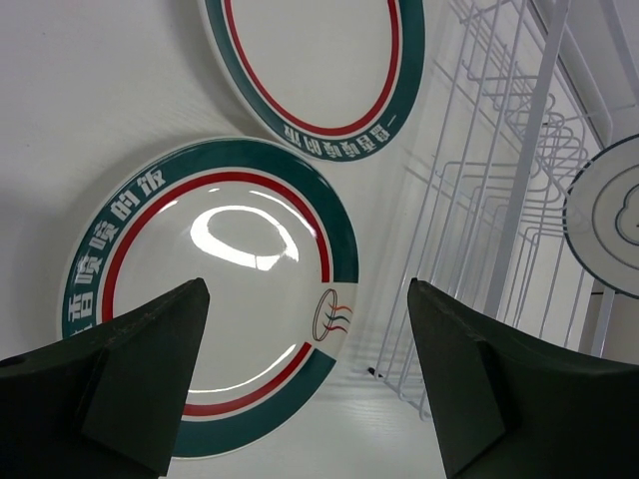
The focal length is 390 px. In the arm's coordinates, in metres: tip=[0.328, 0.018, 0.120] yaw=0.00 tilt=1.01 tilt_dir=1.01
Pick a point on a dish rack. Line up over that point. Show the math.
Dish rack: pixel (486, 243)
Going straight down, the gripper lands at: (189, 260)
Gap right in the picture ≈ 0.376 m
Gap up in the picture ≈ -0.012 m (measured in the arm's xy plane; from this camera angle, the point appears above the landing spot)
Picture right, in the arm's axes = (cos(yaw), sin(yaw)) = (cos(0.00), sin(0.00)) = (1.000, 0.000)
Picture up, in the arm's axes = (-sin(yaw), cos(yaw)) = (0.000, 1.000)
Move = gap right × picture right + gap up × picture up = 0.376 × (1.000, 0.000) + (-0.012) × (0.000, 1.000) = (0.376, -0.012) m
Target = tip + move = (0.328, 0.018) + (0.376, -0.012) = (0.704, 0.006) m
Length of the move = √(0.376² + (-0.012)²) = 0.376 m
Lined up to begin with (within 0.02 m)? 0.376 ≥ 0.02, so no
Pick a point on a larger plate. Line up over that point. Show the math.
Larger plate: pixel (232, 212)
Going straight down, the gripper lands at: (189, 260)
Gap right in the picture ≈ 0.028 m
Gap up in the picture ≈ 0.029 m
Picture right, in the arm's axes = (cos(yaw), sin(yaw)) = (cos(0.00), sin(0.00)) = (1.000, 0.000)
Picture up, in the arm's axes = (-sin(yaw), cos(yaw)) = (0.000, 1.000)
Move = gap right × picture right + gap up × picture up = 0.028 × (1.000, 0.000) + 0.029 × (0.000, 1.000) = (0.028, 0.029) m
Target = tip + move = (0.328, 0.018) + (0.028, 0.029) = (0.356, 0.047) m
Length of the move = √(0.028² + 0.029²) = 0.040 m
Lined up to begin with (within 0.02 m)? 0.040 ≥ 0.02, so no
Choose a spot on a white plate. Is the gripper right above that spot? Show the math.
White plate: pixel (602, 202)
Going straight down, the gripper lands at: (189, 260)
Gap right in the picture ≈ 0.432 m
Gap up in the picture ≈ 0.038 m
Picture right, in the arm's axes = (cos(yaw), sin(yaw)) = (cos(0.00), sin(0.00)) = (1.000, 0.000)
Picture up, in the arm's axes = (-sin(yaw), cos(yaw)) = (0.000, 1.000)
Move = gap right × picture right + gap up × picture up = 0.432 × (1.000, 0.000) + 0.038 × (0.000, 1.000) = (0.432, 0.038) m
Target = tip + move = (0.328, 0.018) + (0.432, 0.038) = (0.760, 0.056) m
Length of the move = √(0.432² + 0.038²) = 0.434 m
Lined up (within 0.02 m)? 0.434 ≥ 0.02, so no
